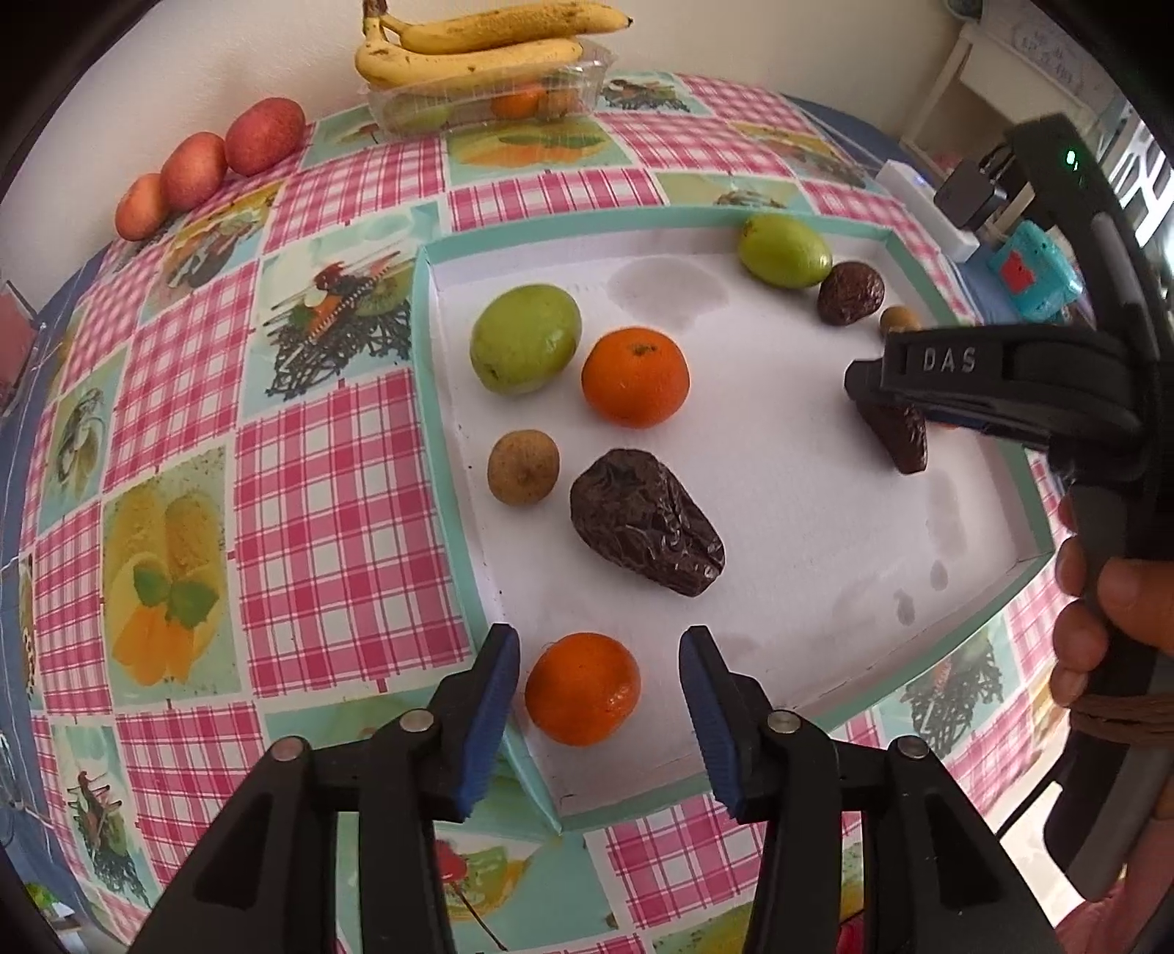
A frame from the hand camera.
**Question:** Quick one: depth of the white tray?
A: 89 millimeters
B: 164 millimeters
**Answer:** B: 164 millimeters

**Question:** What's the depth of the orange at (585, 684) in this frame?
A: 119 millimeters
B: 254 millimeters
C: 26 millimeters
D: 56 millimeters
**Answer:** A: 119 millimeters

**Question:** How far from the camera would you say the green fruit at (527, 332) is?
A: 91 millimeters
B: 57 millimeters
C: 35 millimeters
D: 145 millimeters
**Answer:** D: 145 millimeters

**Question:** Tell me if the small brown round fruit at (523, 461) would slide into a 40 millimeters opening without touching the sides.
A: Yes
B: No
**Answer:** A: Yes

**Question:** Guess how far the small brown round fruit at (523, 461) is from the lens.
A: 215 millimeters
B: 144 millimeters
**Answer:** B: 144 millimeters

